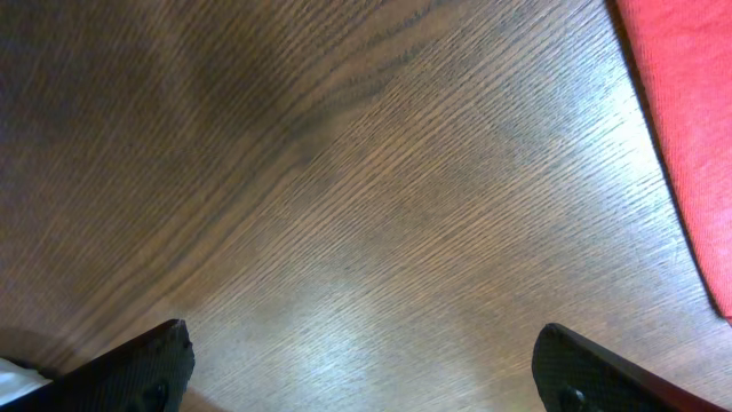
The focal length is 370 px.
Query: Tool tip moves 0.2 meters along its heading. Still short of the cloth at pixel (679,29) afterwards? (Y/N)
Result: N
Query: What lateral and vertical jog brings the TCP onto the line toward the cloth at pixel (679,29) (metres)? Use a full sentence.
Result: Move 0.107 meters to the right and 0.073 meters up to align with the cloth at pixel (679,29).
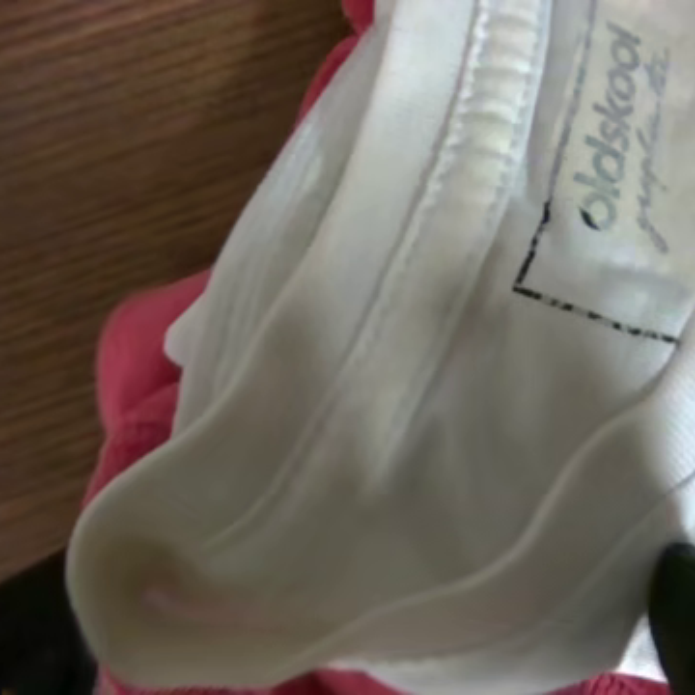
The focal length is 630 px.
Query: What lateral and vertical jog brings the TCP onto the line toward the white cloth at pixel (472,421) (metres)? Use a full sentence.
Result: Move 0.012 meters to the right and 0.028 meters up to align with the white cloth at pixel (472,421).
